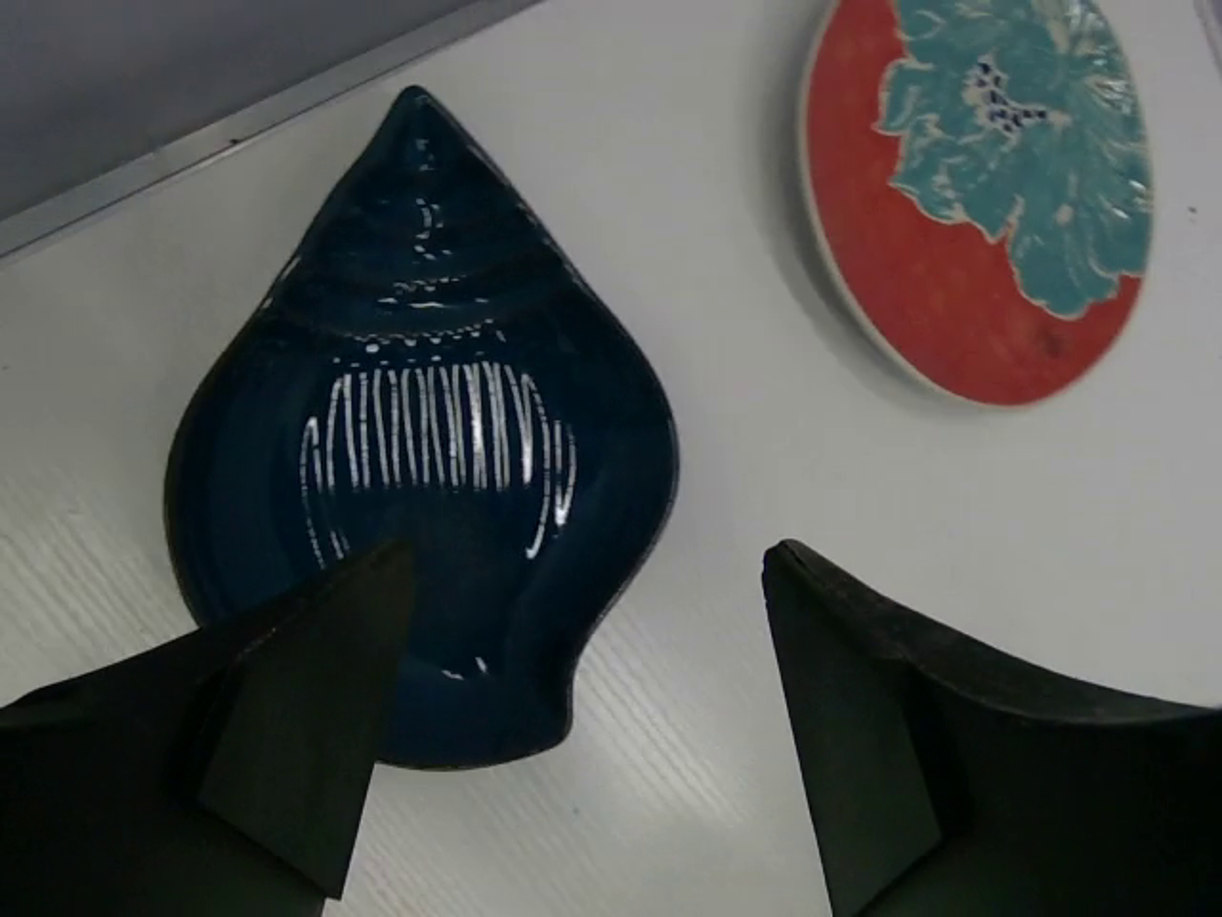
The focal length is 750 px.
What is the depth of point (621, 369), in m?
0.253
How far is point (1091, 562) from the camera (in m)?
0.389
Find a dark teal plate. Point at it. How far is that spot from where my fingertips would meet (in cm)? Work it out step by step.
Where the fingertips would meet: pixel (586, 551), depth ≈ 14.9 cm
Dark teal plate: pixel (430, 386), depth ≈ 23.4 cm
Forward = object depth − fingertip depth = 23.4 − 14.9 = 8.5 cm
Right of the fingertips ≈ -5.2 cm
Down from the fingertips ≈ -4.2 cm
Total distance = √(forward² + right² + down²) = √(8.5² + (-5.2)² + (-4.2)²) = 10.8 cm
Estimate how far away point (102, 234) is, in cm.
22.1
